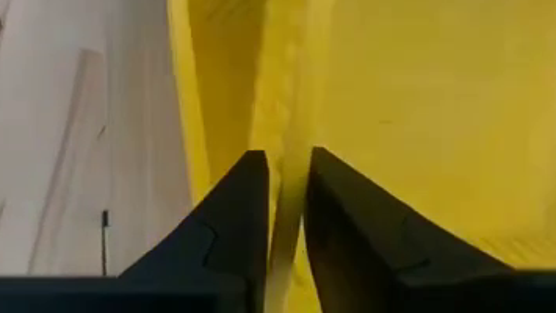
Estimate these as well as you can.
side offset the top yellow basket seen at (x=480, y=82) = Right by 3.0 inches.
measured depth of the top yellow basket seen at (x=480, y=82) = 7.0 inches.
